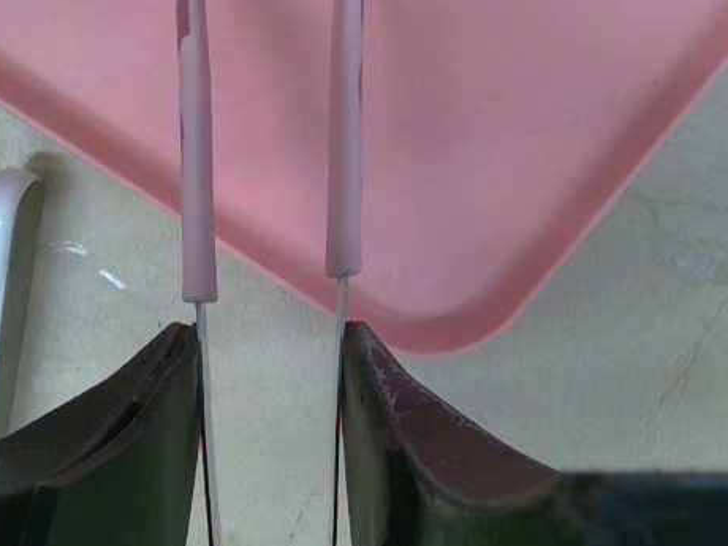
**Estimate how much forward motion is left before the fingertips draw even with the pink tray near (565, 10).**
Roughly 97 millimeters.

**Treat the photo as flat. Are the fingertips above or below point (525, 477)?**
In the photo, the fingertips are above point (525, 477).

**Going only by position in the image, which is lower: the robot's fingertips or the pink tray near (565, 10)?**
In the image, the robot's fingertips appear lower than the pink tray near (565, 10).

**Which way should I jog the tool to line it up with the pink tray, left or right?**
Going by the photo, right.

